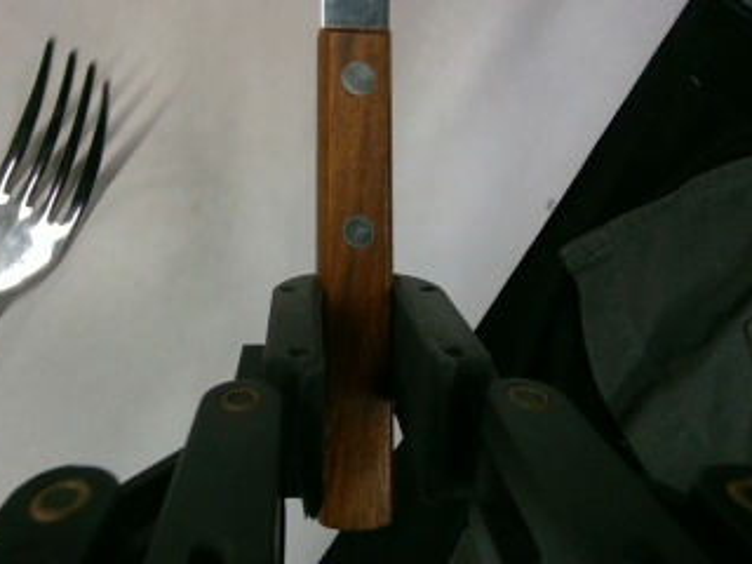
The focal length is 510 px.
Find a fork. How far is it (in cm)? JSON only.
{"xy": [34, 205], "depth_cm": 13.5}
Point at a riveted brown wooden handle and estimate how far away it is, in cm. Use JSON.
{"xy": [356, 76], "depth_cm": 8.2}
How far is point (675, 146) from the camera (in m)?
0.228
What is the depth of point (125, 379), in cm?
14.1
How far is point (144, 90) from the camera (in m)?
0.138
